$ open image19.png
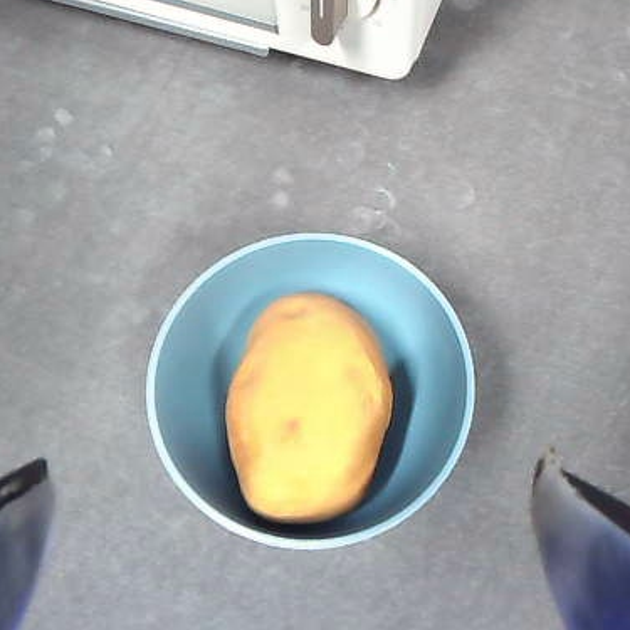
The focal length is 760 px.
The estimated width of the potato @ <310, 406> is 6.1 centimeters.
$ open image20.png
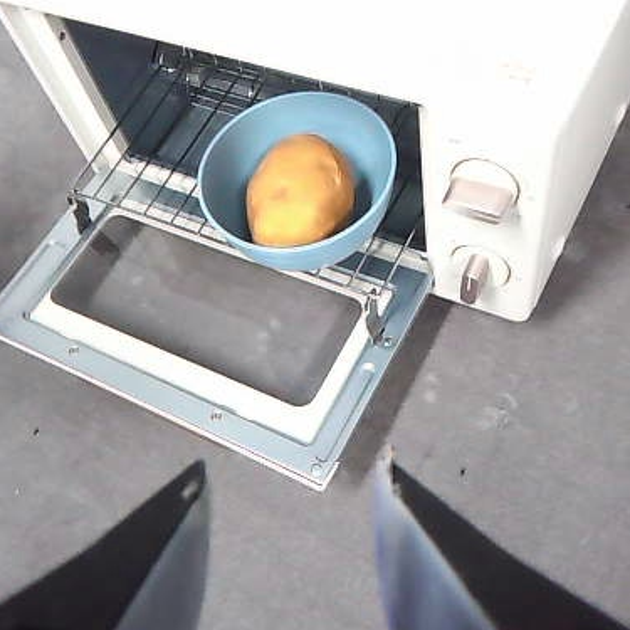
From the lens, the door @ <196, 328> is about 57.3 centimeters away.
